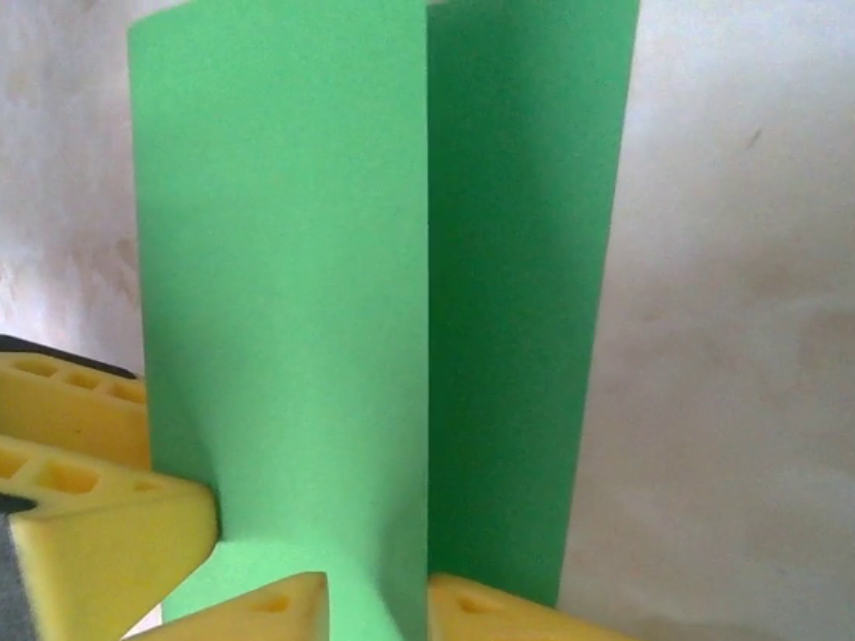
How far does the hand need to go straight ahead to be even with the paper at 282,277? (Unit: centimeters) Answer in JSON.
=> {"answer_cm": 3.2}
